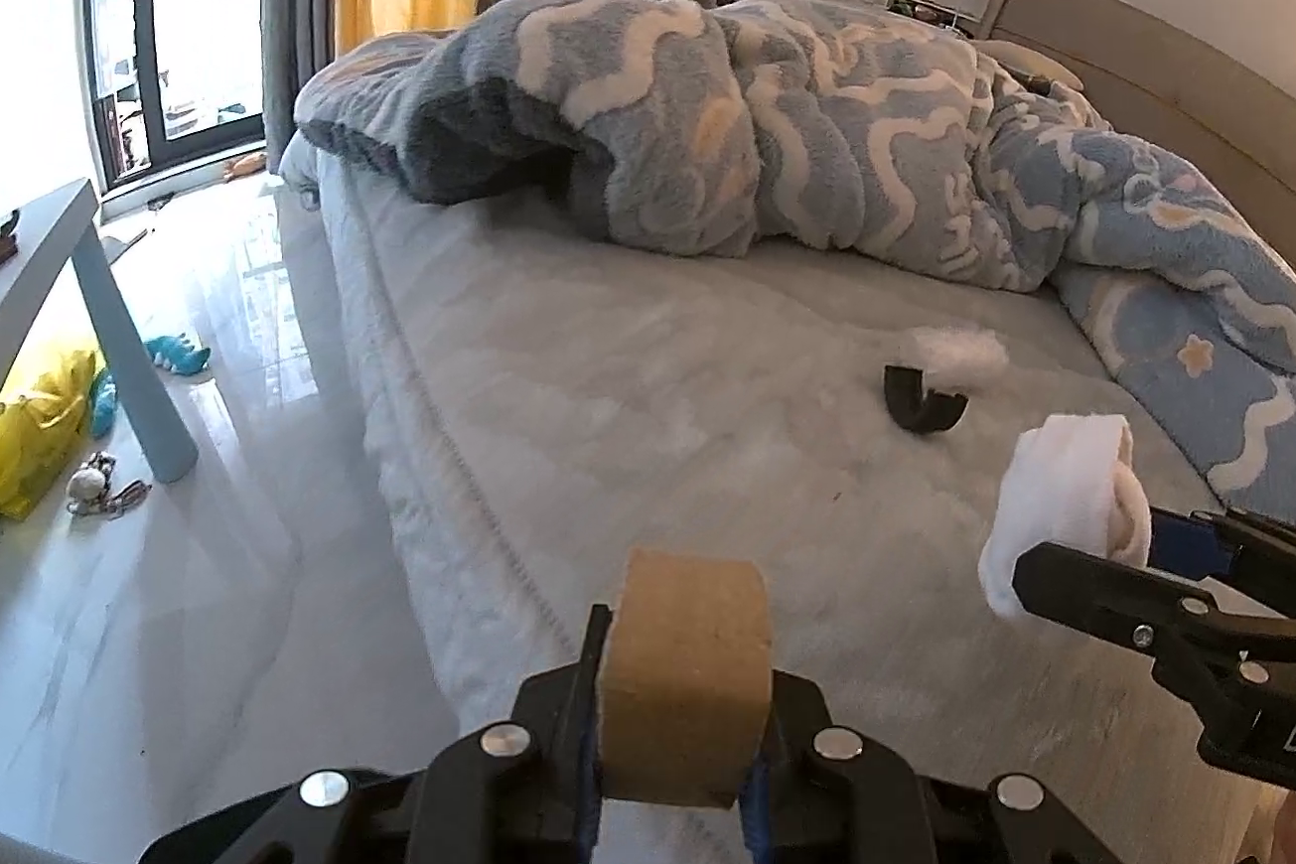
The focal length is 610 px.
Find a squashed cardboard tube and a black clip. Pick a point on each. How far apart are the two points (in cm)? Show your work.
Squashed cardboard tube: at (686, 668), depth ≈ 7.5 cm
Black clip: at (923, 405), depth ≈ 25.7 cm
Offset across the image ≈ 12.5 cm
Depth offset = 25.7 - 7.5 = 18.2 cm
Straight-line distance = √(offset across the image² + depth offset²) = √(12.5² + 18.2²) = 22.1 cm
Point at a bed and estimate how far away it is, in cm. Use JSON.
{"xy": [635, 370], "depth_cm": 25.7}
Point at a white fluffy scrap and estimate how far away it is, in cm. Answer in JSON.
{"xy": [962, 351], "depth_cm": 28.7}
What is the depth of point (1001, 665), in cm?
17.3
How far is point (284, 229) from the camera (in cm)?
120.2
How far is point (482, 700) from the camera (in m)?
0.224
